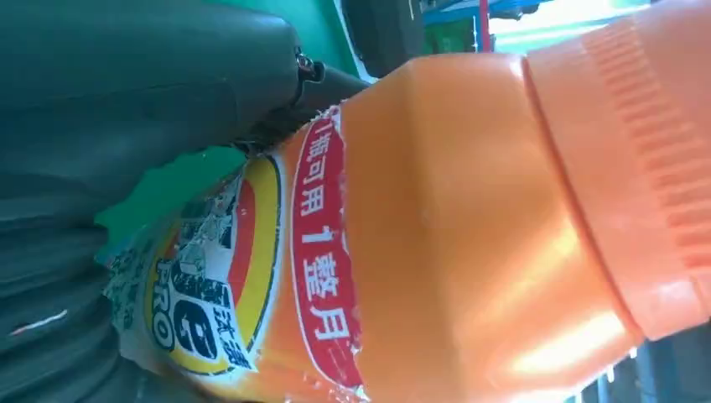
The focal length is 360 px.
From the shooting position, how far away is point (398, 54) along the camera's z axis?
73.4cm

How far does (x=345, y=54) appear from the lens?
0.697 m

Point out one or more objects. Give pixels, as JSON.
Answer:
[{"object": "bottle", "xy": [469, 236]}]
